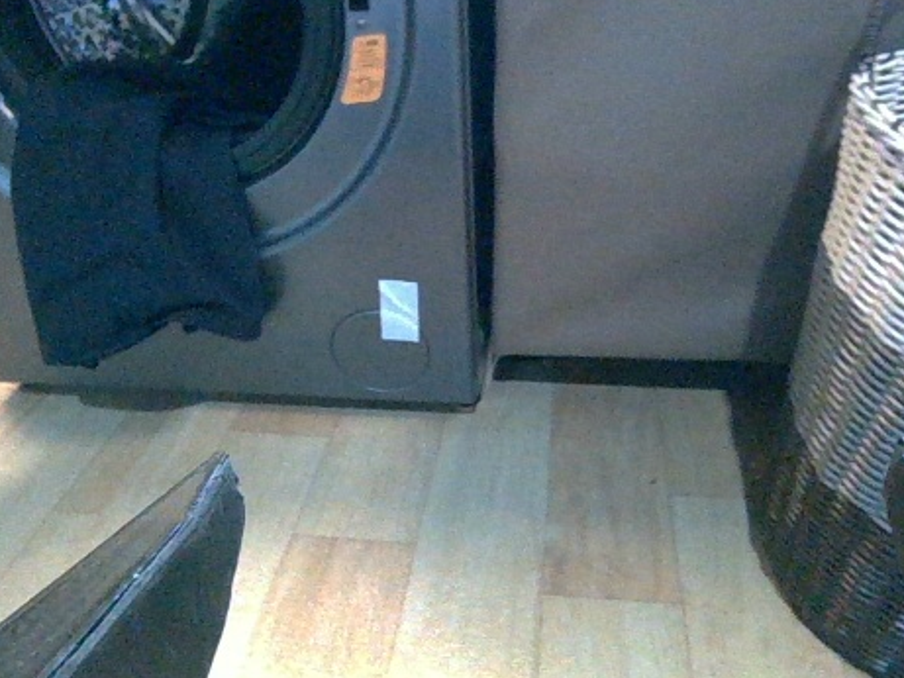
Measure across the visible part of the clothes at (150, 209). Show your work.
Physical span ≈ 23.7 cm
Endpoints: (17, 233), (246, 192)
Span in pixels = √((246 - 17)² + (233 - 192)²) = 233 px
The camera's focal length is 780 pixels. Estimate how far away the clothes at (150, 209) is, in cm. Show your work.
Distance = focal length · physical span / span in pixels = 780 · 23.7 / 233 = 79.3 cm
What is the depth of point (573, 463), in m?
0.867
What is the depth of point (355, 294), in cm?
78.6
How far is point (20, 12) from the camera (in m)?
0.774
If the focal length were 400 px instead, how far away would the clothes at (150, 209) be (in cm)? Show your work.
Distance = focal length · physical span / span in pixels = 400 · 23.7 / 233 = 40.7 cm
